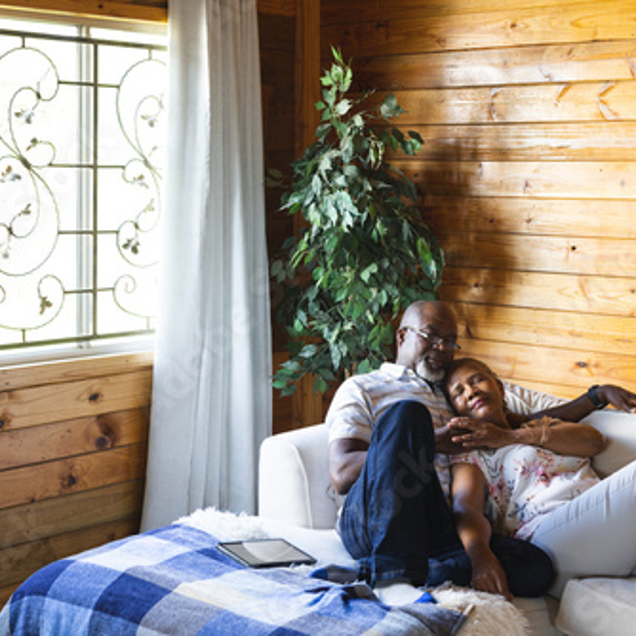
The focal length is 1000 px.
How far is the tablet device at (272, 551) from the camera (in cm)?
252.3
